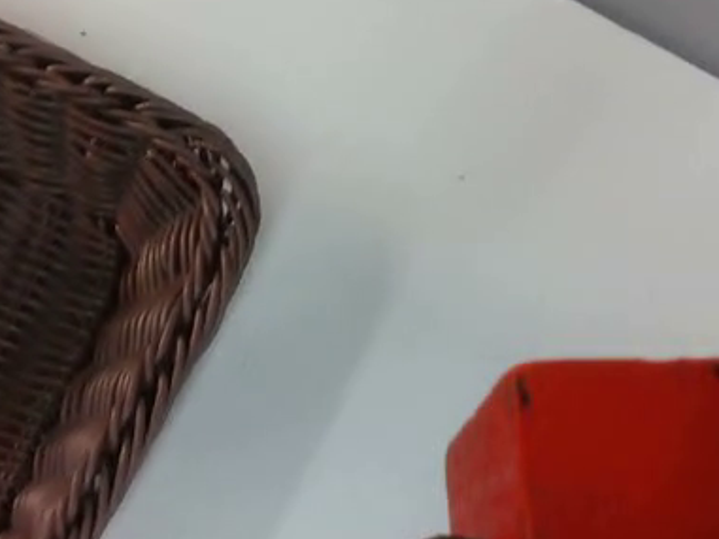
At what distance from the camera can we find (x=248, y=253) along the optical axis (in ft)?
1.194

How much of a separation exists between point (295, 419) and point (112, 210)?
0.100 meters

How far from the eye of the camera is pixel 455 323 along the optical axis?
1.401 ft

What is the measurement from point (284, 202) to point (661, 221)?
0.468 ft

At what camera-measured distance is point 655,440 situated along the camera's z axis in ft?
0.341

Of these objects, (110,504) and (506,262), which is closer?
(110,504)

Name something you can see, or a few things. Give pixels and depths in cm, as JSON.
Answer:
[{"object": "red cube", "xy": [693, 538], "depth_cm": 10.1}]

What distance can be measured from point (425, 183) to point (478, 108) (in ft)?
0.124

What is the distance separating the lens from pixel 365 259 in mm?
431

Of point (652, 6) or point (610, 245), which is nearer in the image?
point (610, 245)

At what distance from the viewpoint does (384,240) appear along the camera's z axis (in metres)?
0.434

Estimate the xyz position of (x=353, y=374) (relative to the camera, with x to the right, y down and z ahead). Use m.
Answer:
(-0.002, 0.038, 0.419)

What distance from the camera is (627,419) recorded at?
105 millimetres

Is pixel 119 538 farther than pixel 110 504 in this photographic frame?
Yes

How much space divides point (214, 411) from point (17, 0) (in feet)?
0.595

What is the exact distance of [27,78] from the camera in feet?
1.223

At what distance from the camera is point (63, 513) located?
0.330 m

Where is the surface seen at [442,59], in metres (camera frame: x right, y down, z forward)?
(0.032, -0.082, 0.457)
